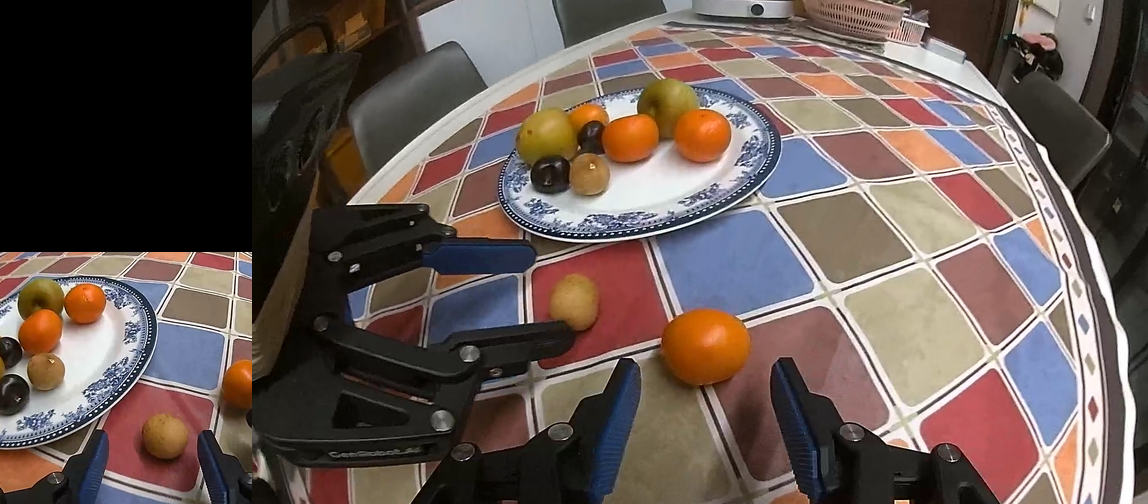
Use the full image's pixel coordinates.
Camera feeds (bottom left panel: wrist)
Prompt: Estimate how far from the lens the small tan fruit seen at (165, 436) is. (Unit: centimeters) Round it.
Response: Close to 12 centimeters.

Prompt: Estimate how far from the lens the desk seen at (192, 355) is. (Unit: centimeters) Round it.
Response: Close to 18 centimeters.

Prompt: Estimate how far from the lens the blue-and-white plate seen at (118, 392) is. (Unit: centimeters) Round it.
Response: Close to 14 centimeters.

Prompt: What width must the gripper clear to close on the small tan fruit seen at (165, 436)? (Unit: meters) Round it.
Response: About 0.03 meters.

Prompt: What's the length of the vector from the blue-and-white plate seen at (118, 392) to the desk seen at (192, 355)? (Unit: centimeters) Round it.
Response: approx 7 centimeters

